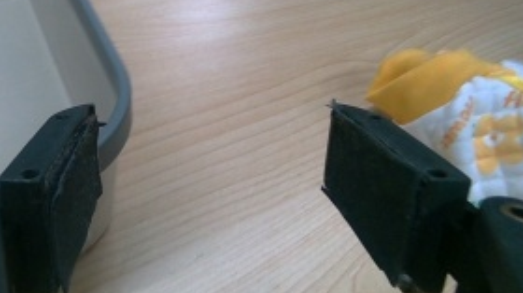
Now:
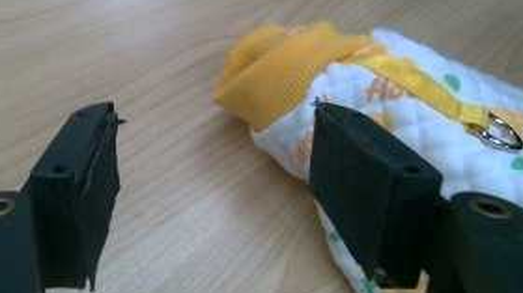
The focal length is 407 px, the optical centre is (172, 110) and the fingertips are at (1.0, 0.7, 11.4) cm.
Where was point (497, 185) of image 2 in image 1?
out of view
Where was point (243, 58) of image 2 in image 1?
[396, 69]
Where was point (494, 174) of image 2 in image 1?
out of view
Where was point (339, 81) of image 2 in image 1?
[482, 89]
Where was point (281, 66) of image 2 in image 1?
[432, 75]
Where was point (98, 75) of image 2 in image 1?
[257, 74]
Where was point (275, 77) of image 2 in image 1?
[427, 83]
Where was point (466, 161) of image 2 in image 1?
out of view
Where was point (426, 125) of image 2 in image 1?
out of view
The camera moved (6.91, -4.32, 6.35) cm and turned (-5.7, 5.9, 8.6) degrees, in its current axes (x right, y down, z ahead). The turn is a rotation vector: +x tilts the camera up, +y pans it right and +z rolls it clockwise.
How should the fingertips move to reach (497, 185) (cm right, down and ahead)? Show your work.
Match in image 1: out of view, so can't triangulate
Estimated depth ≈ 13.1 cm
Right of the camera ≈ 10.6 cm
Down from the camera ≈ 2.5 cm
From the fingertips = (right, down, depth) - fingertips = (10.6, 2.5, 13.1) - (1.0, 0.7, 11.4) = (9.6, 1.8, 1.7) cm
Between the fingers? no
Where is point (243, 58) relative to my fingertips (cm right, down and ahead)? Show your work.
Match in image 1: (396, 69)
Lens distortion: small
Without the rotation = (396, 69) rotated by (5.7, -5.9, -8.6) degrees = (337, 1)
Shift in x = 337 - 243 = 94 px
Pixels from centre = 337 - 172 = 165 px
Depth = (focal length * move right - pixels from centre * move ahead) / shift = (407 * 6.91 - 165 * 6.35) / 94 = (2812.37 - 1047.75) / 94 = 1764.62 / 94 = 18.8 cm
Right of the camera = (x - centre x) * depth / focal length = (243 - 172) * 18.8 / 407 = 3.3 cm
Down from the camera = (y - centre y) * depth / focal length = (58 - 110) * 18.8 / 407 = -2.4 cm
From the fingertips = (right, down, depth) - fingertips = (3.3, -2.4, 18.8) - (1.0, 0.7, 11.4) = (2.3, -3.1, 7.4) cm
Between the fingers? no
